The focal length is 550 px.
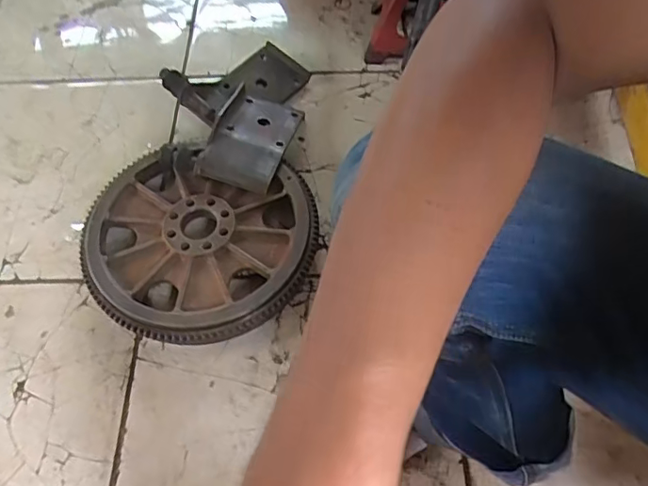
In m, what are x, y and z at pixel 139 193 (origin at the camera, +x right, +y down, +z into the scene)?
(-0.256, -0.069, 0.757)

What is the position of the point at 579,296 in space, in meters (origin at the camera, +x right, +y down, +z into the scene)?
(0.143, 0.030, 0.304)

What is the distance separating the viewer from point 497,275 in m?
0.288

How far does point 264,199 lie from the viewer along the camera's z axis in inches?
29.54

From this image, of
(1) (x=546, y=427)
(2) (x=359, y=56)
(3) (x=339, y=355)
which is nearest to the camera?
(3) (x=339, y=355)

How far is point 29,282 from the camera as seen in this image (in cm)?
74.5

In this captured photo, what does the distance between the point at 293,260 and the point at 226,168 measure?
160 millimetres

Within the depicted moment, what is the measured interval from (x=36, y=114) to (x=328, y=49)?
49.2 centimetres

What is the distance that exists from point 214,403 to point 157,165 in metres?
0.338

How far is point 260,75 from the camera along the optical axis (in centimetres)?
87.8

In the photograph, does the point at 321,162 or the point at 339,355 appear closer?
the point at 339,355

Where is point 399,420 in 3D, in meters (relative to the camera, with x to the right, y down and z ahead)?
(0.024, 0.057, 0.176)

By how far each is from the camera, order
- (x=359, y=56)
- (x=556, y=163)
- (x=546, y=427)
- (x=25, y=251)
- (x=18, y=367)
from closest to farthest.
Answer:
(x=556, y=163)
(x=546, y=427)
(x=18, y=367)
(x=25, y=251)
(x=359, y=56)

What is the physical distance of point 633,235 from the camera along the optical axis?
0.993 ft

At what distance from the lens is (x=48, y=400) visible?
669mm

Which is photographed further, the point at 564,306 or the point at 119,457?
the point at 119,457

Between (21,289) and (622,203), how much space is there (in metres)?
0.726

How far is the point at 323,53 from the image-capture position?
91.1cm

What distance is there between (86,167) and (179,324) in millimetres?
327

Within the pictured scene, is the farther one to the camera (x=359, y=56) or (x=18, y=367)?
(x=359, y=56)

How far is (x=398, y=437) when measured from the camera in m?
0.174

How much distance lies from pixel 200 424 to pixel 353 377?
1.741 feet

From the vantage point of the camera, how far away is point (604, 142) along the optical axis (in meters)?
0.778
